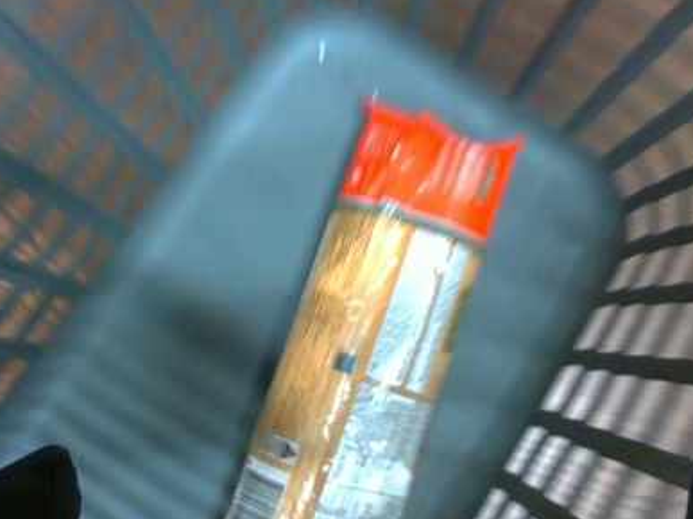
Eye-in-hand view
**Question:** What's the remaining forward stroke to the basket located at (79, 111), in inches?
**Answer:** 6.0 inches

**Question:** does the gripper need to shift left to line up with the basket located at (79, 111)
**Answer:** Yep

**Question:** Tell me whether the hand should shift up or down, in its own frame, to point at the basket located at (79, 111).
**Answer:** Up

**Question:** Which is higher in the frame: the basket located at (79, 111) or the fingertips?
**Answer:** The basket located at (79, 111)

